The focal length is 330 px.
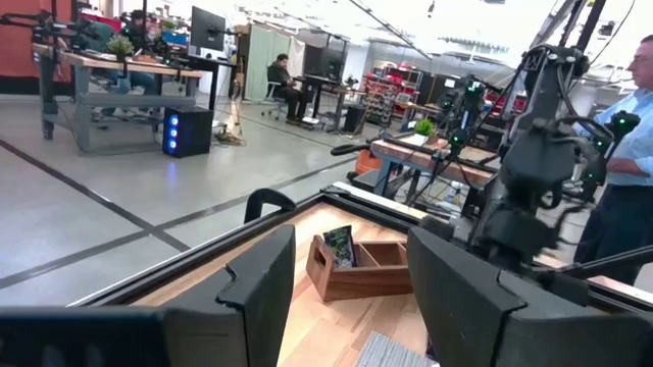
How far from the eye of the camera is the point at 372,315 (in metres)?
0.457

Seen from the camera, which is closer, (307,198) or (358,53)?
(307,198)

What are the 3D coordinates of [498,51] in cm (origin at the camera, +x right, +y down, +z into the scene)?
(250.4, -199.0, 483.8)

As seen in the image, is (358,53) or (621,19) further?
(358,53)

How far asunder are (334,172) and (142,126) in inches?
100.38

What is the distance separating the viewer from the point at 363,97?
5298 mm

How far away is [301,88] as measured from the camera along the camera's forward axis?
216.53 inches

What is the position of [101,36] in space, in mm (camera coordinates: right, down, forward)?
(-2065, -1365, 2972)

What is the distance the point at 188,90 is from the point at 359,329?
13.475 feet

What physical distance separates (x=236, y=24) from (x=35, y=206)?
4.038m

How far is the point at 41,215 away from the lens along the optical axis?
2059 millimetres

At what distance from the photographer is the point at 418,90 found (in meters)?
4.960

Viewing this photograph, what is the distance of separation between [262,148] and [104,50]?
2108mm

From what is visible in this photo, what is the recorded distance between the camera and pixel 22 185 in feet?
7.771

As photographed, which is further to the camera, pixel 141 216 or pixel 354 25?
pixel 354 25

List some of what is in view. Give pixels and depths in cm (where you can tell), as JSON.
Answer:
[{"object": "person", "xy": [622, 193]}, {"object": "open wooden box", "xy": [367, 275], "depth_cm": 48.1}]

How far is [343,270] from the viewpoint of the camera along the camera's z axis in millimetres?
462

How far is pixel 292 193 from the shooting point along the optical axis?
3353mm
